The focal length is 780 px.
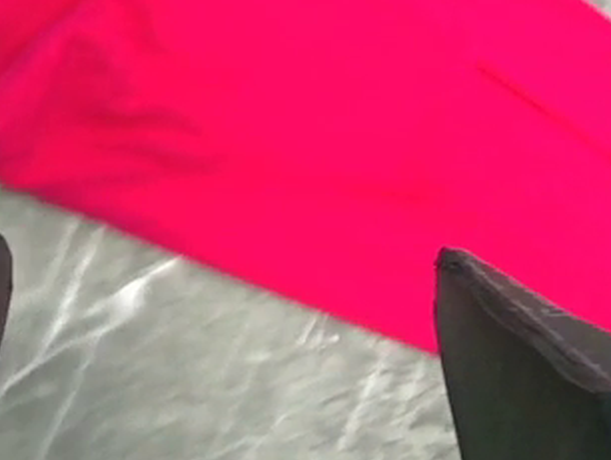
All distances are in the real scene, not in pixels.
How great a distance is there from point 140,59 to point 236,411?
0.18 metres

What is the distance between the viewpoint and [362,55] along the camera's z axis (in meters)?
0.43

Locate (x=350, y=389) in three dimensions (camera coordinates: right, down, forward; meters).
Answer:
(0.024, 0.086, 0.436)

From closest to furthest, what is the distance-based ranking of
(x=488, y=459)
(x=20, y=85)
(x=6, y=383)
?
(x=488, y=459)
(x=20, y=85)
(x=6, y=383)

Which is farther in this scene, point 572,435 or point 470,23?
point 470,23

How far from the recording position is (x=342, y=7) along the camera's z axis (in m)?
0.42

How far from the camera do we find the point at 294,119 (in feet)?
1.32

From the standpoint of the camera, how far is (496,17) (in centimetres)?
49.4

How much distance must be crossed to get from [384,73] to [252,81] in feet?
0.29

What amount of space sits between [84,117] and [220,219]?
85 mm

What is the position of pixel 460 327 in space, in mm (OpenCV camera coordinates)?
(26, 16, 136)

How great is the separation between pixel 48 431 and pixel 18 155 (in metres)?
0.12

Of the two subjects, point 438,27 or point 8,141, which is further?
point 438,27

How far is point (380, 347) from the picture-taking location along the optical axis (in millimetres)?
447

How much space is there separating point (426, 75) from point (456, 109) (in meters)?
0.03

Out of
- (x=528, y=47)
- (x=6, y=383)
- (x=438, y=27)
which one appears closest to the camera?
(x=6, y=383)

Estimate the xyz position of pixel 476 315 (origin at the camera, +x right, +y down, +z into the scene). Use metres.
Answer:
(0.027, 0.013, 0.126)

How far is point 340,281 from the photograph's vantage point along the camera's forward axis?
42.4cm

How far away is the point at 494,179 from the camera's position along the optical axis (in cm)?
49.4

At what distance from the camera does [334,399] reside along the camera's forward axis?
1.409ft

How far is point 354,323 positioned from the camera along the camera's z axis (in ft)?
1.43

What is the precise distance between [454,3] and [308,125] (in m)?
0.14

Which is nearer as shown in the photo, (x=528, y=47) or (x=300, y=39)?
(x=300, y=39)
